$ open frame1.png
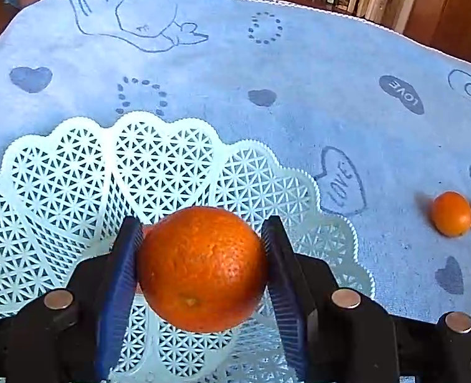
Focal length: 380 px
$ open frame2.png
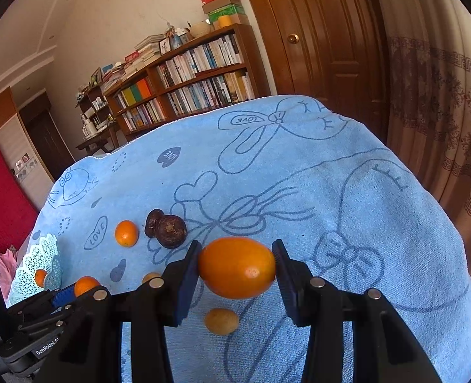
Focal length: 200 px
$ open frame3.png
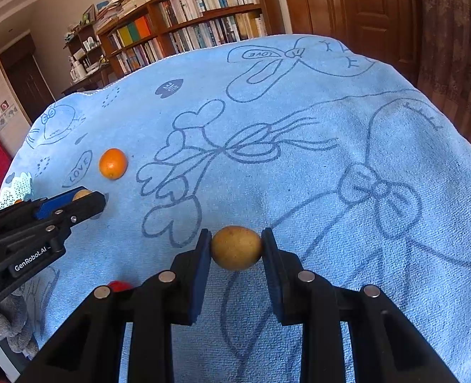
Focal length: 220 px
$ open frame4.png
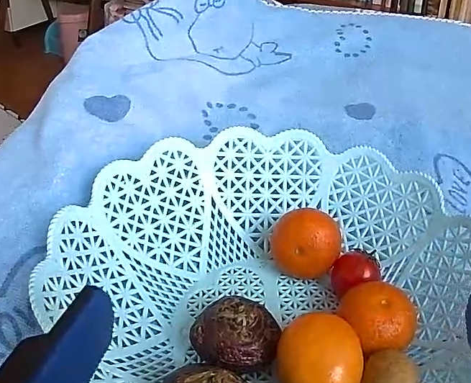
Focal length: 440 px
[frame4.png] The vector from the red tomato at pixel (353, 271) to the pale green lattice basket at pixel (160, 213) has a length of 110 mm.
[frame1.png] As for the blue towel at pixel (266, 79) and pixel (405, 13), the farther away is pixel (405, 13).
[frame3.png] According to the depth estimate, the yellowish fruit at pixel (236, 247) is 110 mm from the camera.
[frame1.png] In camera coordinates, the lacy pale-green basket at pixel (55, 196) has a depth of 217 mm.
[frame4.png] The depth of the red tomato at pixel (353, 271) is 222 mm.
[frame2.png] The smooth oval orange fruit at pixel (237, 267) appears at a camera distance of 93 mm.
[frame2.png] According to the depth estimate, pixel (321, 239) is 179 mm from the camera.
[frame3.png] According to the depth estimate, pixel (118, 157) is 237 mm from the camera.
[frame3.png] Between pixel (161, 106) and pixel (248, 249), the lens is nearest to pixel (248, 249).
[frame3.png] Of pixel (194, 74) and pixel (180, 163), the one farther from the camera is pixel (194, 74).
